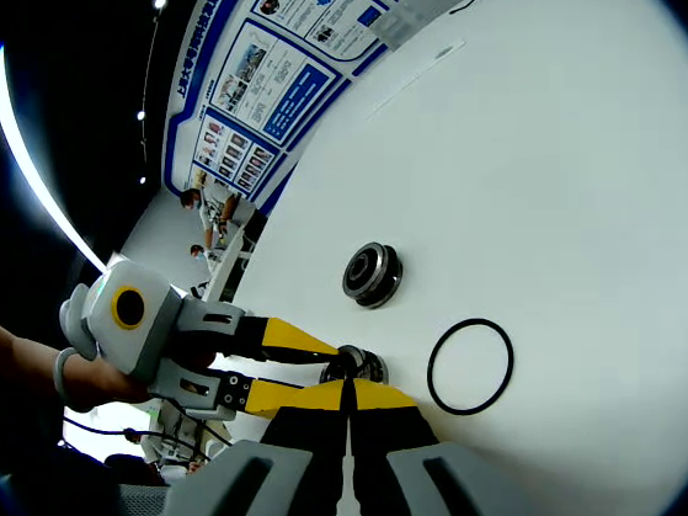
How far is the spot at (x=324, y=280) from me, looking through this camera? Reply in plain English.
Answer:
The spot at (x=324, y=280) lies at roughly 25.8 cm from the camera.
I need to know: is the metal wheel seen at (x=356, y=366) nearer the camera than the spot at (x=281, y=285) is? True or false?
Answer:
true
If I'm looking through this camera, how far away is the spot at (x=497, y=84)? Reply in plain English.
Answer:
The distance between the lens and the spot at (x=497, y=84) is 16.8 cm.
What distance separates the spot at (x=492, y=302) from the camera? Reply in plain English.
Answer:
The spot at (x=492, y=302) is at a depth of 10.4 cm.
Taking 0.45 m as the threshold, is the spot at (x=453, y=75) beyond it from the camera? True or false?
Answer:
false
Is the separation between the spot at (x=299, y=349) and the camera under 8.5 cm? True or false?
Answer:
false
